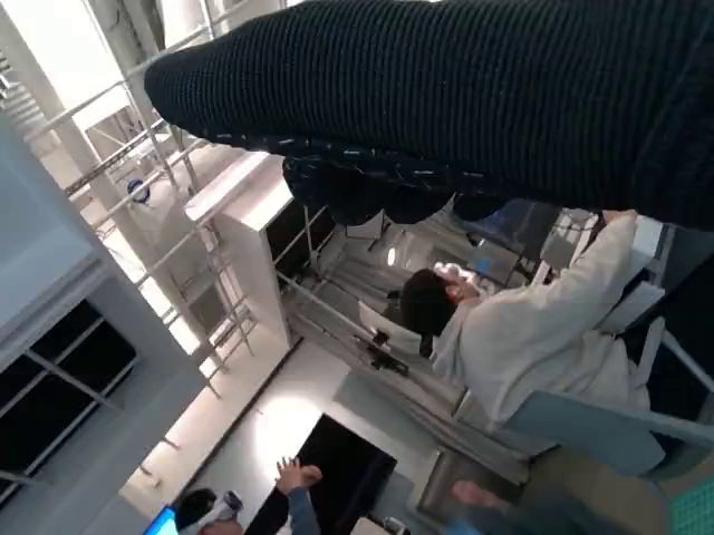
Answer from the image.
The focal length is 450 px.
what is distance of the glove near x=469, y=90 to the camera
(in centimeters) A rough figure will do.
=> 7 cm, roughly.
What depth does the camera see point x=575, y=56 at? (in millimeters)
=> It's 62 mm away.
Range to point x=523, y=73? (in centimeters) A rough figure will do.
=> Close to 7 cm.
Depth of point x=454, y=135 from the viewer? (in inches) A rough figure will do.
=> It's about 3 in away.
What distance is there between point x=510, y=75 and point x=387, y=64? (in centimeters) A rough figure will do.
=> approx 2 cm
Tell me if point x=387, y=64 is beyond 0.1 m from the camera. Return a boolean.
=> false
